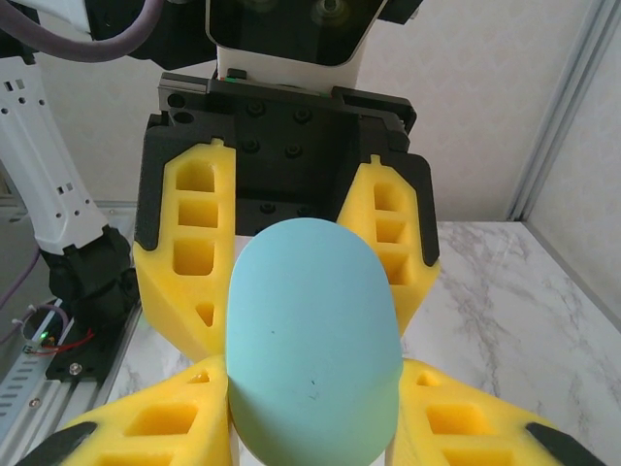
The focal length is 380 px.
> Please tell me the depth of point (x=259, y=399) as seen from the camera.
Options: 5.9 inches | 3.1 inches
3.1 inches
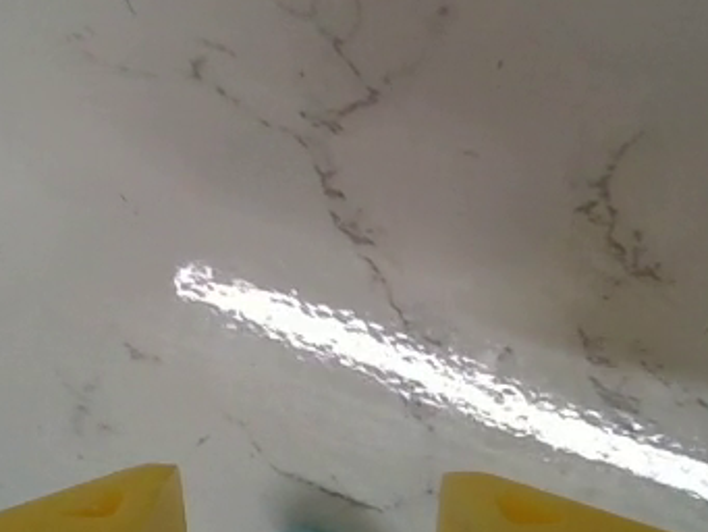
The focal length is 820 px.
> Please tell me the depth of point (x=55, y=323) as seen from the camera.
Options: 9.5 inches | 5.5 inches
5.5 inches
